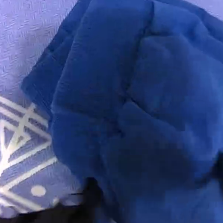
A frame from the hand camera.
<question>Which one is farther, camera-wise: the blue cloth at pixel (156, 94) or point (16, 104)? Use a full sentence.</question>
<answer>Of the blue cloth at pixel (156, 94) and point (16, 104), the more remote from the camera is point (16, 104).</answer>
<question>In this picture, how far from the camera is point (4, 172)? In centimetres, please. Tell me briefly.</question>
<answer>From the lens, point (4, 172) is about 12.7 centimetres away.</answer>
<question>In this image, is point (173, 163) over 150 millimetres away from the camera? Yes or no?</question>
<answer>no</answer>
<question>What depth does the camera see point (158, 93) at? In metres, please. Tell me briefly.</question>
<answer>The depth of point (158, 93) is 0.107 metres.</answer>
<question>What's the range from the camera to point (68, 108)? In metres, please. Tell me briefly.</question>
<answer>Point (68, 108) appears at a camera distance of 0.107 metres.</answer>
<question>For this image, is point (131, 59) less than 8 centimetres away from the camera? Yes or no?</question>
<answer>no</answer>
